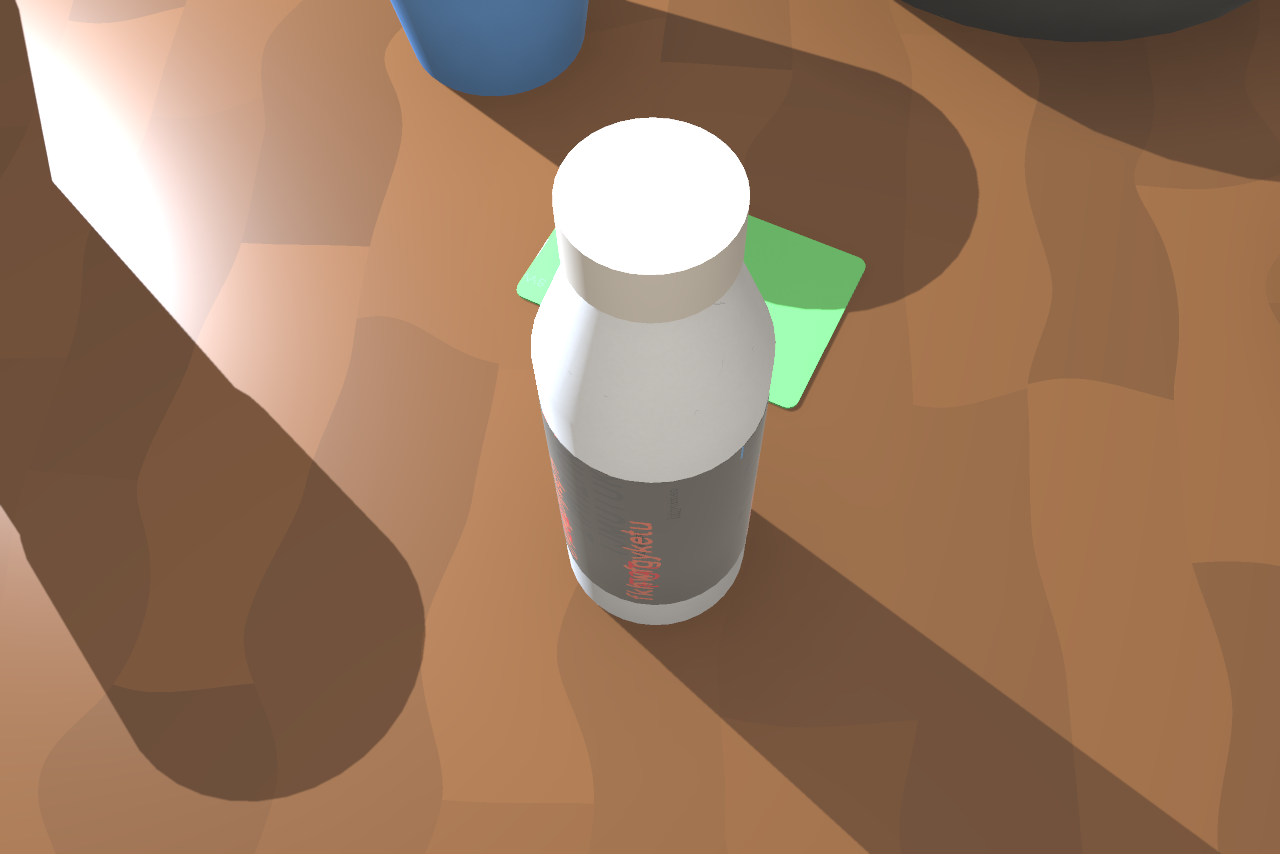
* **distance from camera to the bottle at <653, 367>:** 196 millimeters
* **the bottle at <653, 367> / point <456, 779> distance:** 130 millimeters
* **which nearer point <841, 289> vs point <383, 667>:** point <383, 667>
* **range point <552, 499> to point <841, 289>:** 102 millimeters
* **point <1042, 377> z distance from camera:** 324 millimeters
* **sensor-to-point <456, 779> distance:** 277 millimeters
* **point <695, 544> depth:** 251 millimeters
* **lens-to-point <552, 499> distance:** 310 millimeters
